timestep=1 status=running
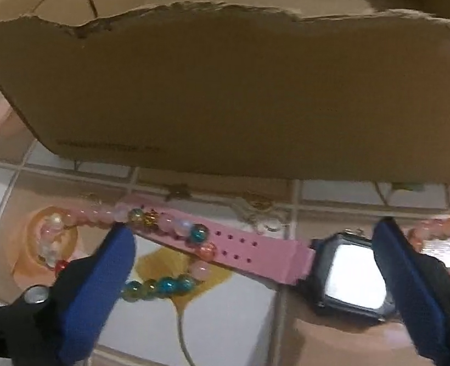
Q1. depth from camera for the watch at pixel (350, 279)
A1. 0.145 m.

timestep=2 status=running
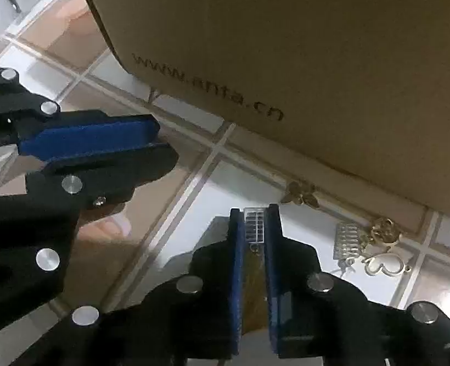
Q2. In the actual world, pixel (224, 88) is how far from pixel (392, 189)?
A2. 0.078 m.

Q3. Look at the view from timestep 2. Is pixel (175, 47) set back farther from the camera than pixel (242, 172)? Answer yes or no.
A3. No.

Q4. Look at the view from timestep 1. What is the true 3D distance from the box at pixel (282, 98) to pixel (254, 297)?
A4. 0.097 m.

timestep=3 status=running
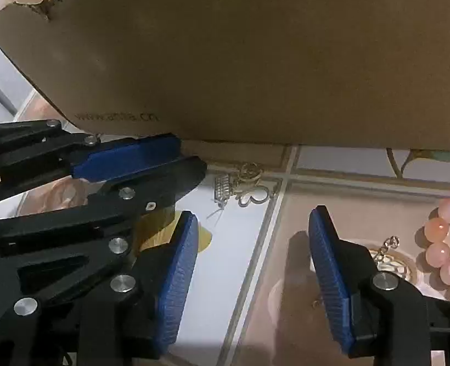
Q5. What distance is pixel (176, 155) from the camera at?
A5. 0.186 m.

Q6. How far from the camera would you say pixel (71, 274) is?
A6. 0.099 m.

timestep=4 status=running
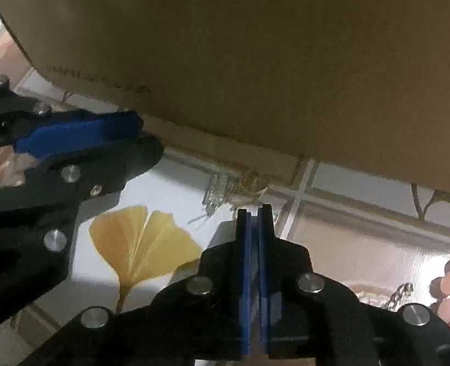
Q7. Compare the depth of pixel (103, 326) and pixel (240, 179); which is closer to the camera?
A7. Pixel (103, 326).

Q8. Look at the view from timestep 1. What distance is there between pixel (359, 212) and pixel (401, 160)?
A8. 0.037 m.

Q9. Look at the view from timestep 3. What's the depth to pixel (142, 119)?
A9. 0.187 m.

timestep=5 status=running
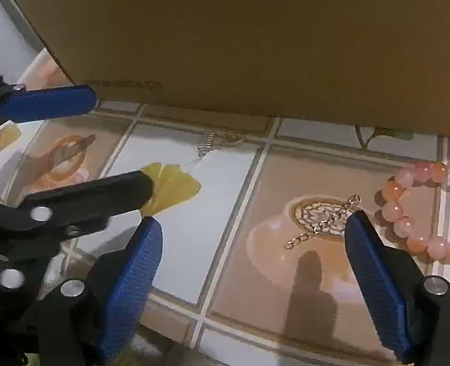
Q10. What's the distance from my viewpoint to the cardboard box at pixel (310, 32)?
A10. 0.128 m.

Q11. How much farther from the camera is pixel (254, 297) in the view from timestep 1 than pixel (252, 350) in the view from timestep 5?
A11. 0.026 m.

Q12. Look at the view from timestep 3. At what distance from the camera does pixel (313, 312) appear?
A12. 0.124 m.

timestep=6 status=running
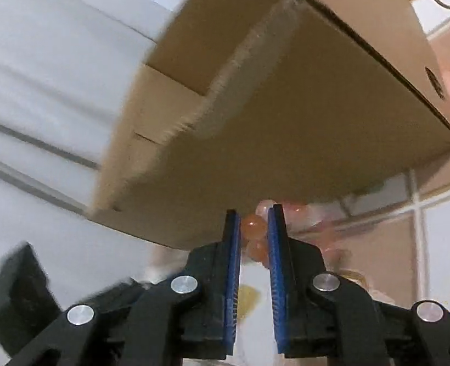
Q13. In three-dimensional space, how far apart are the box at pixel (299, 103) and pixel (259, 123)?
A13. 0.019 m.

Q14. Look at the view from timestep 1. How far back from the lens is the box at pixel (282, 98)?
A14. 0.132 m.

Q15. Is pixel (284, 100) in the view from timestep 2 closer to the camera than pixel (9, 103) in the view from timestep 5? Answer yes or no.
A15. Yes.

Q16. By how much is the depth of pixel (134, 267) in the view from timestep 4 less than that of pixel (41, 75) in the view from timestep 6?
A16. 1.276 m.

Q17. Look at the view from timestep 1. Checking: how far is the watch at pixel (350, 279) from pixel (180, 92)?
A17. 0.113 m.

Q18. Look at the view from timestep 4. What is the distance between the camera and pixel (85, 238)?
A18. 0.141 m.

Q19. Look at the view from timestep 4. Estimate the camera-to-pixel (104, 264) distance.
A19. 0.135 m.

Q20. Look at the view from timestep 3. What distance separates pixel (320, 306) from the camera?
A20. 0.124 m.

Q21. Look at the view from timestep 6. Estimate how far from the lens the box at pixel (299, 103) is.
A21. 0.115 m.

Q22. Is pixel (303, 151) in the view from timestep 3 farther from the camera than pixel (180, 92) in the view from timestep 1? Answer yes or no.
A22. Yes.

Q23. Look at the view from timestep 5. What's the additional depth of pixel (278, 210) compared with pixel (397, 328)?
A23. 0.098 m.

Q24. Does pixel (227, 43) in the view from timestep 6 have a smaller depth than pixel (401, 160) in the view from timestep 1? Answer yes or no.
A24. No.

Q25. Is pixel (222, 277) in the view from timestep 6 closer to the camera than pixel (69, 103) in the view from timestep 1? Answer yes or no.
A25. Yes.

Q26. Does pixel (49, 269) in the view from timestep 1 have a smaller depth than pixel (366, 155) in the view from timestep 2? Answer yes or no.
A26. No.

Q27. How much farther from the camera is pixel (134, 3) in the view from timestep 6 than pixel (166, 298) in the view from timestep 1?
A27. 1.470 m.

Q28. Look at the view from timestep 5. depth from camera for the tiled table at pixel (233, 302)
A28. 0.150 m.

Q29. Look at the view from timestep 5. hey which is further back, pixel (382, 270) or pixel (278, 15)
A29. Pixel (278, 15).

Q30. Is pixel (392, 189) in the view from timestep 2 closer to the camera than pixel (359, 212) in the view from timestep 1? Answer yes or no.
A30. Yes.

